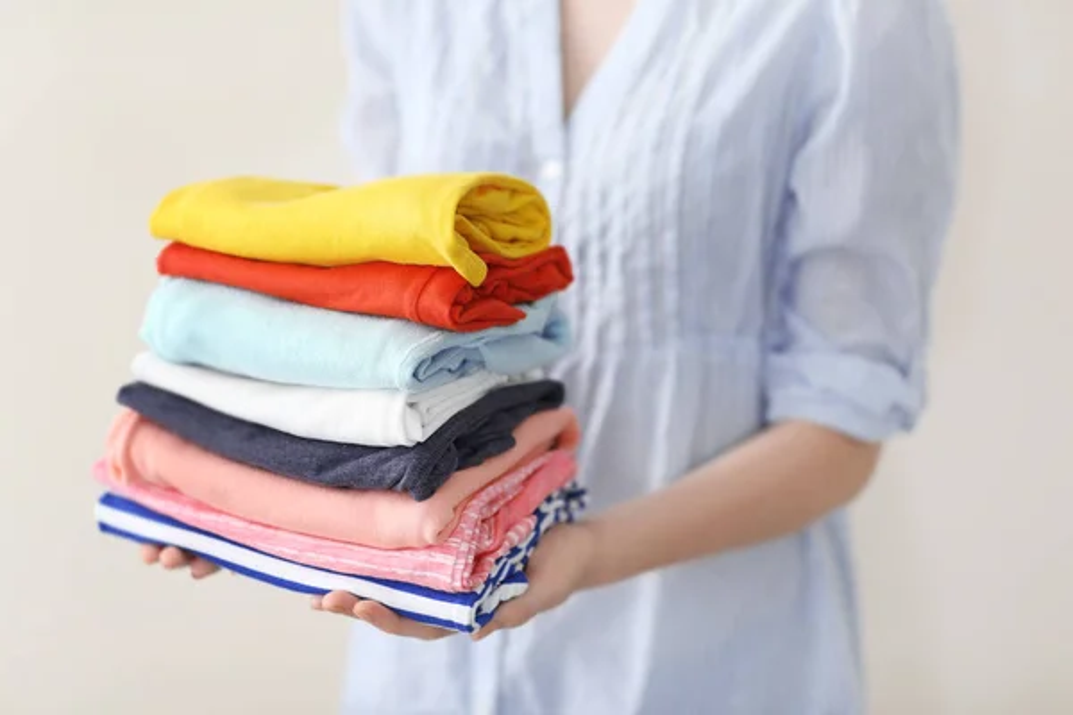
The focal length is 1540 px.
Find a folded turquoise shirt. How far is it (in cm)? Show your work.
Pixel: (335, 342)
Edges: (142, 328), (560, 356)
Apparent size = sqrt((560 - 142)^2 + (356 - 328)^2) = 419 px
True size: about 25.2 cm
Depth = focal length * true size / apparent size = 1540 * 25.2 / 419 = 92.6 cm
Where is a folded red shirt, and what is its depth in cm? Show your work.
Pixel: (387, 286)
Edges: (158, 269), (566, 286)
Apparent size = sqrt((566 - 158)^2 + (286 - 269)^2) = 408 px
True size: about 24.2 cm
Depth = focal length * true size / apparent size = 1540 * 24.2 / 408 = 91.3 cm
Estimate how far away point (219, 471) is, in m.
0.956
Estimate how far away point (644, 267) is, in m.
1.092
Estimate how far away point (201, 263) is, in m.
0.968
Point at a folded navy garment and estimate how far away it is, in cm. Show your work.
Pixel: (354, 460)
Edges: (118, 399), (558, 406)
Apparent size = sqrt((558 - 118)^2 + (406 - 399)^2) = 440 px
True size: about 26.6 cm
Depth = focal length * true size / apparent size = 1540 * 26.6 / 440 = 93.1 cm
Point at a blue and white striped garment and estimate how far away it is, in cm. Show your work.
Pixel: (328, 580)
Edges: (99, 526), (524, 580)
Apparent size = sqrt((524 - 99)^2 + (580 - 526)^2) = 428 px
True size: about 26.2 cm
Depth = focal length * true size / apparent size = 1540 * 26.2 / 428 = 94.3 cm
